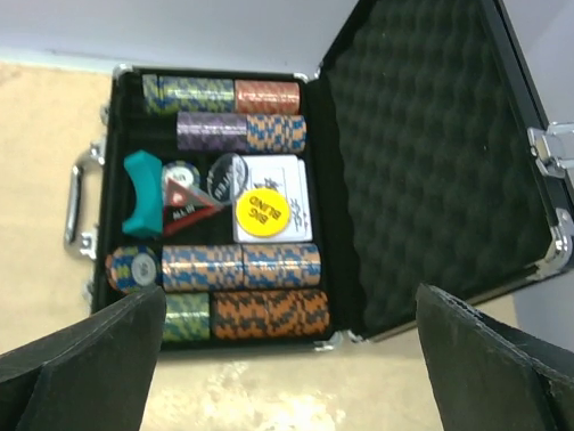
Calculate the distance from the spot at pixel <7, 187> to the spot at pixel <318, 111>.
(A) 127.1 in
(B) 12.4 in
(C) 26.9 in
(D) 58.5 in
(B) 12.4 in
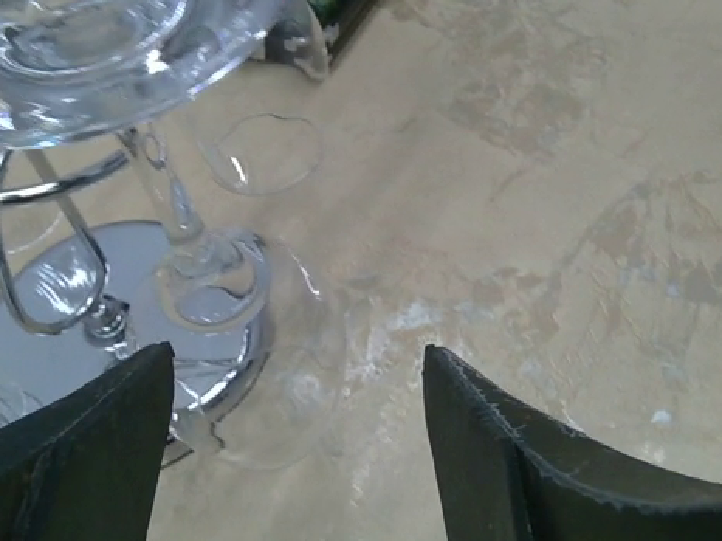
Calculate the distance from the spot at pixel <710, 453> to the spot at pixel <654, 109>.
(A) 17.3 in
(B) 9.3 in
(B) 9.3 in
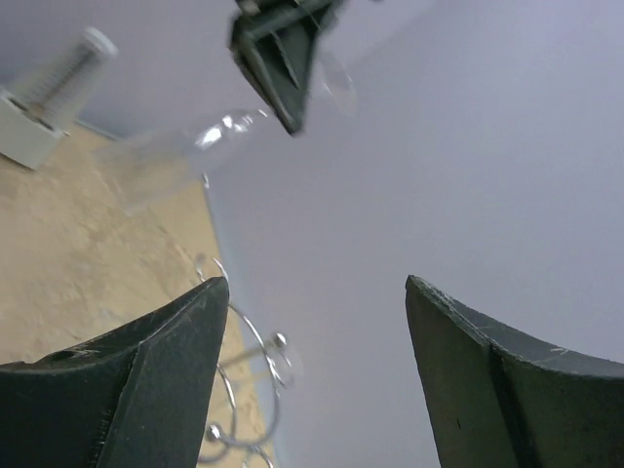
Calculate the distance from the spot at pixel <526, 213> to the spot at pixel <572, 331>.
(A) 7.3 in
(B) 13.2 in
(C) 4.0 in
(A) 7.3 in
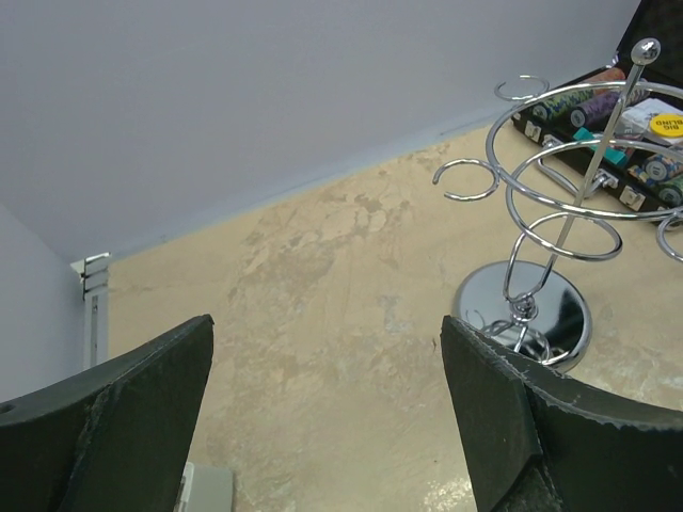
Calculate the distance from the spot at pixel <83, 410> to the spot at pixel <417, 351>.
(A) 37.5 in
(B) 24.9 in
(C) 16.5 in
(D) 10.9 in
(C) 16.5 in
